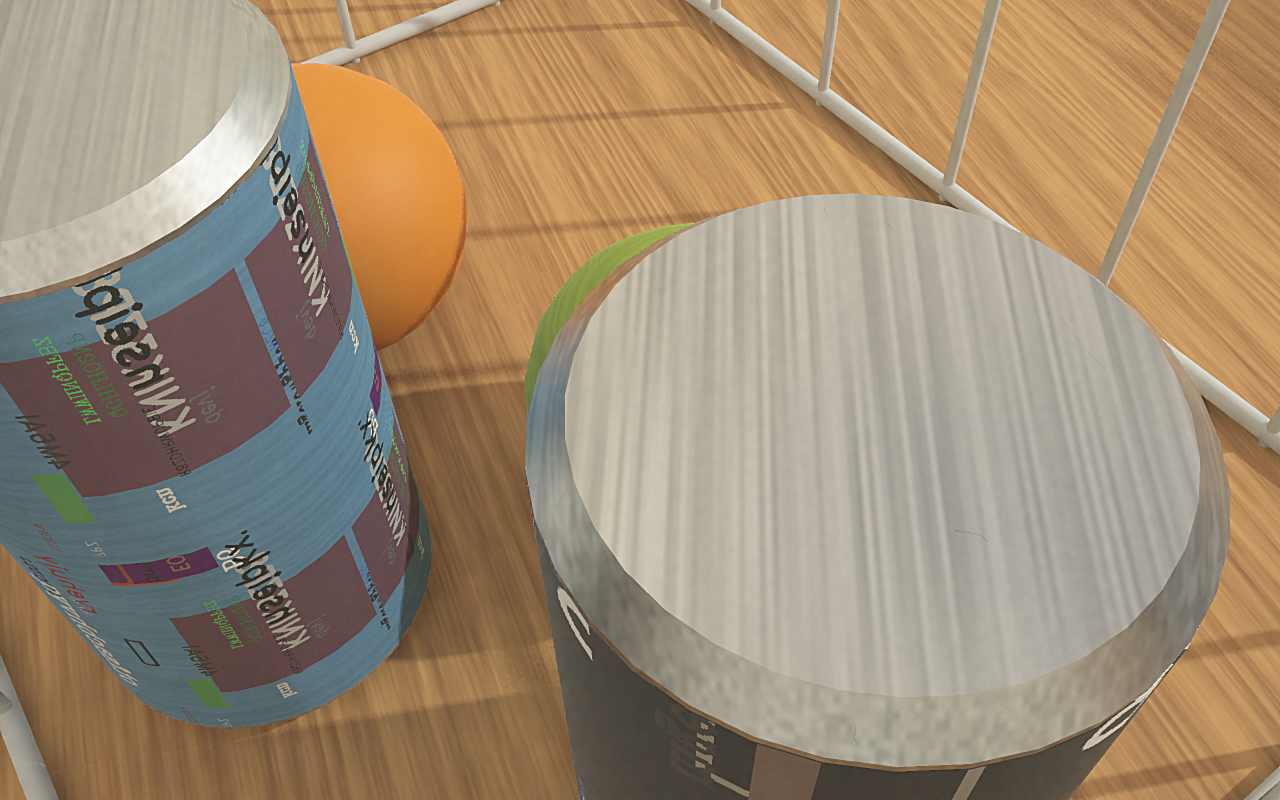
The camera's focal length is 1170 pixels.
the can seen at (864, 510) z-depth ... 101 mm.
the surface at (227, 658) z-depth ... 192 mm.
the surface at (1092, 505) z-depth ... 101 mm.
the surface at (697, 229) z-depth ... 123 mm.
the surface at (335, 372) z-depth ... 170 mm.
the surface at (1217, 706) z-depth ... 217 mm.
the surface at (697, 229) to the can seen at (864, 510) straight line ... 38 mm.
d(the surface at (335, 372), the surface at (690, 447)) ... 81 mm.
